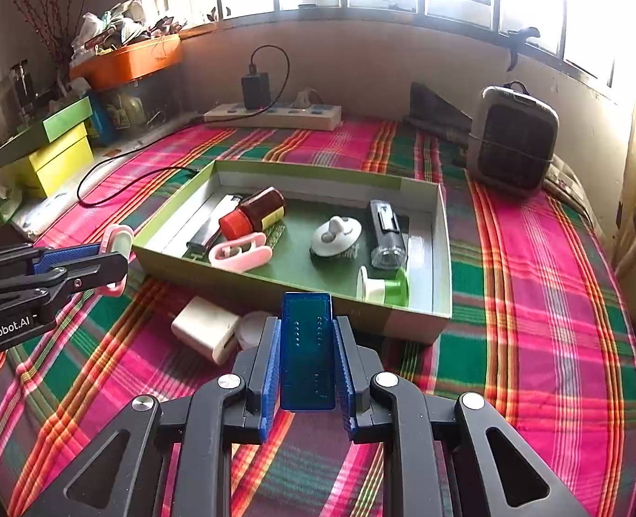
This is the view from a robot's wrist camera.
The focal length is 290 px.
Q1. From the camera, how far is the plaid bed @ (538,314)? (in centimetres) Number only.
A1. 18.6

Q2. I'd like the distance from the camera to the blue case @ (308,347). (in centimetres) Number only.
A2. 11.6

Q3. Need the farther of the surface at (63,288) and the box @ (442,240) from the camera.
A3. box @ (442,240)

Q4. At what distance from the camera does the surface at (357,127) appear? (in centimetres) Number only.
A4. 45.2

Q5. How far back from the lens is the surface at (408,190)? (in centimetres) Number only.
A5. 25.9

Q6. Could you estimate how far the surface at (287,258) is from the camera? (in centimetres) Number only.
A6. 23.1

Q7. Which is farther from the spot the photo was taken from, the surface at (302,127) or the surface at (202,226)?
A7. surface at (302,127)

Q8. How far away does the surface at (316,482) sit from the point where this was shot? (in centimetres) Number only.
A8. 11.9

